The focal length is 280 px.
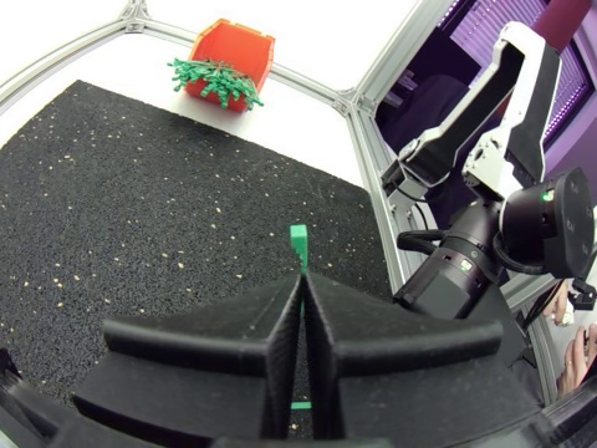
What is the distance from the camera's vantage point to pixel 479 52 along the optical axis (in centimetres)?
198.8

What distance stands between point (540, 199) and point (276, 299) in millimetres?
180

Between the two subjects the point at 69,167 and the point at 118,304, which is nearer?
the point at 118,304

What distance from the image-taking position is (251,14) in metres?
0.581

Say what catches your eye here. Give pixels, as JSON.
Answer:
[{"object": "green cable tie", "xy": [299, 240]}]

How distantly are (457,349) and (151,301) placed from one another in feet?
0.838

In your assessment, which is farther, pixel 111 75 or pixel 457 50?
pixel 457 50

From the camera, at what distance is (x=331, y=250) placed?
0.382 m

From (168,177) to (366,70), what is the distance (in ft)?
2.129

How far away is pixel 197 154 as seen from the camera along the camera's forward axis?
371 millimetres

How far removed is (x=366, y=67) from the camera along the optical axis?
702 mm

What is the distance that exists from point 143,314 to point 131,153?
21.2 cm

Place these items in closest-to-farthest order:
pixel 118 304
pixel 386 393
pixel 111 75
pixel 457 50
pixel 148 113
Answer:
pixel 386 393, pixel 118 304, pixel 148 113, pixel 111 75, pixel 457 50

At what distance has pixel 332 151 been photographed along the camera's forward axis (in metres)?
0.585

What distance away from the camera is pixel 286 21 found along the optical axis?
1.974 feet

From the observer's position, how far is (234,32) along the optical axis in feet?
1.721

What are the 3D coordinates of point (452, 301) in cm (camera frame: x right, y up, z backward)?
(9.7, -5.1, -15.6)

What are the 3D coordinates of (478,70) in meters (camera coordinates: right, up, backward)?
(1.268, 1.053, -1.464)
